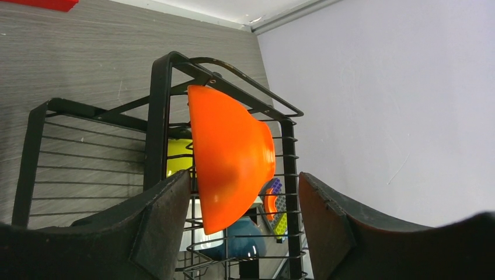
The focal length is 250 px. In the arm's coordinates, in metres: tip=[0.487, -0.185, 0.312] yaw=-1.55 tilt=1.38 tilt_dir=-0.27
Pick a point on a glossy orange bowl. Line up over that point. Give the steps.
Glossy orange bowl: at (232, 140)
Spot straight below the gripper: (234, 173)
Gap right in the image ~ -0.005 m
Gap up in the image ~ 0.019 m
Image right, in the arm's axes = (cos(yaw), sin(yaw)) = (cos(-1.55), sin(-1.55)) = (0.021, -1.000)
Image up, in the arm's axes = (-sin(yaw), cos(yaw)) = (1.000, 0.021)
Move = gap right * image right + gap up * image up = -0.005 * (0.021, -1.000) + 0.019 * (1.000, 0.021) = (0.019, 0.005) m
Goal = tip + move = (0.487, -0.185) + (0.019, 0.005) = (0.506, -0.180) m
Distance to move = sqrt(0.019**2 + 0.005**2) = 0.01965 m
Lined up before moving (within 0.02 m)? 0.01965 < 0.02, so yes
